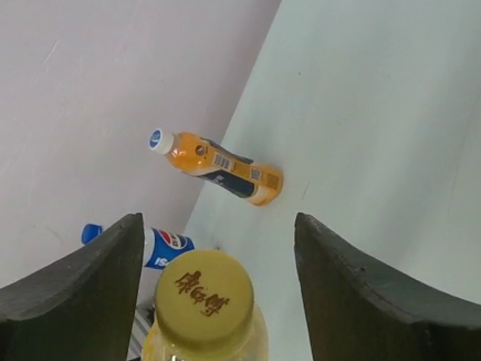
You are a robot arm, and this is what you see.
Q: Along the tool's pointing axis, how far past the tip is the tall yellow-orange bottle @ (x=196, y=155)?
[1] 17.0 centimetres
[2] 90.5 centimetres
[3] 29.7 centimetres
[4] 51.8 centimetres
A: [3] 29.7 centimetres
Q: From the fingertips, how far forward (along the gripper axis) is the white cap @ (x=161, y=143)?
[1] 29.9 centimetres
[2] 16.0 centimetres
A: [1] 29.9 centimetres
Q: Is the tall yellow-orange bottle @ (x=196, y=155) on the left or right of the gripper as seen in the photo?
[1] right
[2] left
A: [2] left
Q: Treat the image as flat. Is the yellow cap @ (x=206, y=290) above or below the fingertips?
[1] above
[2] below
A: [2] below
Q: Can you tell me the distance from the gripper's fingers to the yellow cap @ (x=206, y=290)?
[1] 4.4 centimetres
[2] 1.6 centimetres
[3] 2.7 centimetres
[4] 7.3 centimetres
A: [3] 2.7 centimetres
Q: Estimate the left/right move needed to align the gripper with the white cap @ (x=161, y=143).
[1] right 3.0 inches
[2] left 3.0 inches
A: [2] left 3.0 inches
